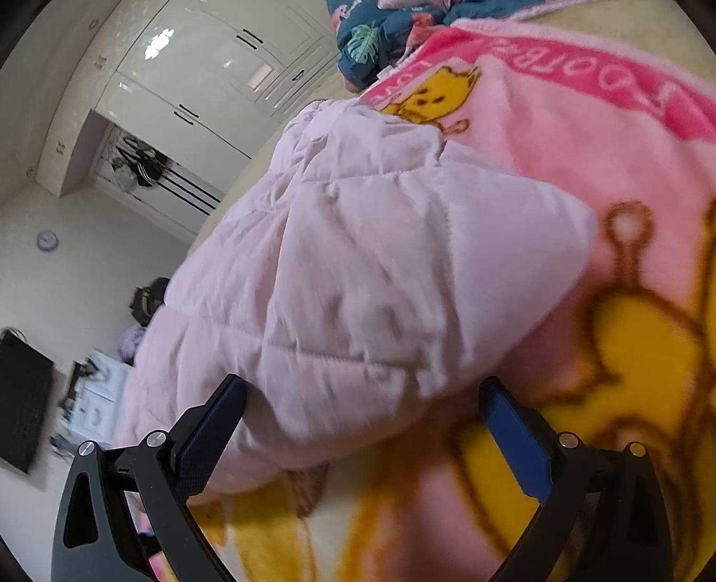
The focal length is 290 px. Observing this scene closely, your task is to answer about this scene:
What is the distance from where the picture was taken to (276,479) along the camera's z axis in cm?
17.5

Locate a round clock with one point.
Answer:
(47, 241)

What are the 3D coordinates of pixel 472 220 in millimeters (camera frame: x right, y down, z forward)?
(35, -22, 81)

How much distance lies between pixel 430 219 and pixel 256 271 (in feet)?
0.235

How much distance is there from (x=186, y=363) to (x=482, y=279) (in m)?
0.139

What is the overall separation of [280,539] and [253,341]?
16.3 centimetres

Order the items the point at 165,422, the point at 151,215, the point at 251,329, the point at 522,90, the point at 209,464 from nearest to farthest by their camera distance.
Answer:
the point at 209,464, the point at 251,329, the point at 165,422, the point at 522,90, the point at 151,215

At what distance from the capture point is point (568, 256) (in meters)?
0.074

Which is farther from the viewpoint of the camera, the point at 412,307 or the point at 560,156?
the point at 560,156

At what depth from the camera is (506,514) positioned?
0.076m

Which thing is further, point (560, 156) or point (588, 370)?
point (560, 156)

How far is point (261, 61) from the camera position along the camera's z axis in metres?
1.639

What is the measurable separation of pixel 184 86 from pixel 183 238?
6.147 ft

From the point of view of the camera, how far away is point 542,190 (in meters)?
0.078

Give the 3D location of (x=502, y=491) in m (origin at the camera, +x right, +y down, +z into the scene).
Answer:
(0.057, 0.079, 0.083)

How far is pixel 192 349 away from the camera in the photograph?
126 millimetres

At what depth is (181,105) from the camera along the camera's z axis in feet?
5.420

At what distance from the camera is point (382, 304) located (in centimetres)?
8.8
